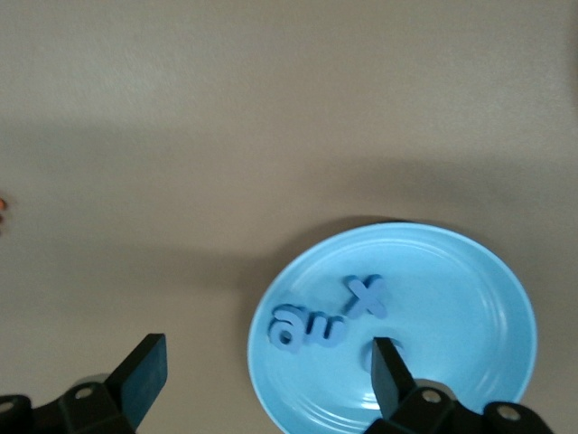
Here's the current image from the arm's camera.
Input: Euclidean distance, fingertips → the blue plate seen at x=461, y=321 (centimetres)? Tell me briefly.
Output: Estimated at 16.2 cm.
